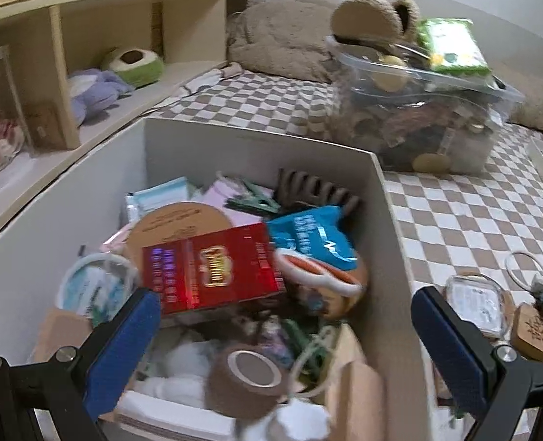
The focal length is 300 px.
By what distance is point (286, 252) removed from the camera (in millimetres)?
217

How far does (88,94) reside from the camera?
1.555 ft

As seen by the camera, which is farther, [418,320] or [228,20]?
[228,20]

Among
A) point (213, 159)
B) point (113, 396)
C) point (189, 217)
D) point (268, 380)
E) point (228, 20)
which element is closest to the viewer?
point (113, 396)

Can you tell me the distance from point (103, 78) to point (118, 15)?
1.011ft

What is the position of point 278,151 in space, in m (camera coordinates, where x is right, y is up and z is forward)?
(0.007, 0.073, 0.314)

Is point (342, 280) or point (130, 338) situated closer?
point (130, 338)

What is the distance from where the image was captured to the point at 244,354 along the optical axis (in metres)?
0.16

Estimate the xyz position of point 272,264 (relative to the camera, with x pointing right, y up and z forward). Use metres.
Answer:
(0.001, -0.027, 0.184)

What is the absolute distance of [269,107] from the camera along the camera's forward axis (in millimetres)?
675

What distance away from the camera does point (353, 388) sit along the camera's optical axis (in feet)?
0.47

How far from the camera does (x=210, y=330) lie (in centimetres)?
18.6

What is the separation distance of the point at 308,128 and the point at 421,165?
24.5 cm

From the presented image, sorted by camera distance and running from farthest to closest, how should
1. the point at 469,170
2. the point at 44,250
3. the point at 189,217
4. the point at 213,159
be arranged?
the point at 469,170
the point at 213,159
the point at 189,217
the point at 44,250

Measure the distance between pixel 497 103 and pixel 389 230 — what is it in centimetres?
44.2

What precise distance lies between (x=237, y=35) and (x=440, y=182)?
827 mm

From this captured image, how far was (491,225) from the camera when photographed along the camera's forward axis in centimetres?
38.9

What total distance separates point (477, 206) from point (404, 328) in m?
0.40

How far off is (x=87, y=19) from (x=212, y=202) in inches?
27.84

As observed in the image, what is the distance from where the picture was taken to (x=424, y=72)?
1.248ft

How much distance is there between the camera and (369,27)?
0.38 meters

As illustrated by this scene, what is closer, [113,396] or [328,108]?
[113,396]

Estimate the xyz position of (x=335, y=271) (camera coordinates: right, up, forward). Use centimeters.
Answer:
(4.9, -3.9, 22.7)
